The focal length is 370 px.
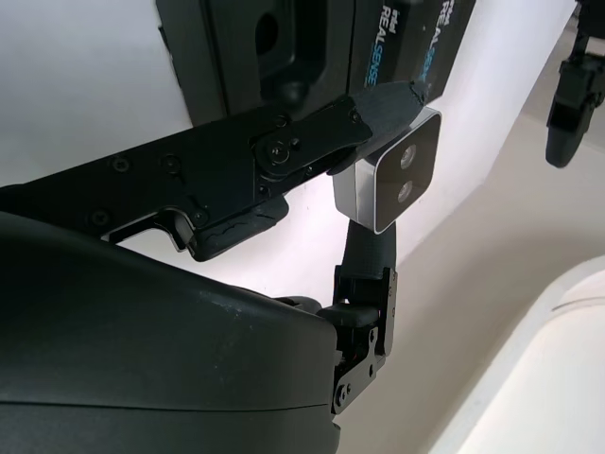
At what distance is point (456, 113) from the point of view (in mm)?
503

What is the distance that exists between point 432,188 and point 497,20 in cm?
28.2

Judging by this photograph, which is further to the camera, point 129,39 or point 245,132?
point 129,39

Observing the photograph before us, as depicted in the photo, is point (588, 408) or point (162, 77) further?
point (588, 408)

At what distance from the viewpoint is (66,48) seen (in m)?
0.14

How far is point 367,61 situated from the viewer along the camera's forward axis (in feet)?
0.80

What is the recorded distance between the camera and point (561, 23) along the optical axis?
60.9cm

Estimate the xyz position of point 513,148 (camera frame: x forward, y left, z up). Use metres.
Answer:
(1.108, -0.611, 0.239)

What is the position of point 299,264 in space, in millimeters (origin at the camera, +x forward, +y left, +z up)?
(422, 13, -41)

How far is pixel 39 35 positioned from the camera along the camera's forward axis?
0.13 meters

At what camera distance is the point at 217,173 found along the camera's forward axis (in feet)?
0.27

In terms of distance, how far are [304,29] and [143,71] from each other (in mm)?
80

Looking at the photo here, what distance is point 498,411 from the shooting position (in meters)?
0.86

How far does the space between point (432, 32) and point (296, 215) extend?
0.602 ft

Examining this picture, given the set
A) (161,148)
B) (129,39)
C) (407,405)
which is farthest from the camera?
(407,405)

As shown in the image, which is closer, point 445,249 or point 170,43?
point 170,43

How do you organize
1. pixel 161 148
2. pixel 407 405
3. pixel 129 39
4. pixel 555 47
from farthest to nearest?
pixel 407 405 → pixel 555 47 → pixel 129 39 → pixel 161 148

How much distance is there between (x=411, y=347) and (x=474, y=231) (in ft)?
1.20

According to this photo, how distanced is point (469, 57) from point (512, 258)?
76.1cm

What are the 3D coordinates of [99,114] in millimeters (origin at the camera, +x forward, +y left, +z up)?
(168, 96, 52)

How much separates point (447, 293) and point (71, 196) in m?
1.02

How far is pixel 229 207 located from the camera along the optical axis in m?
0.08

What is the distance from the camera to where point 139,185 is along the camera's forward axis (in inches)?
2.91
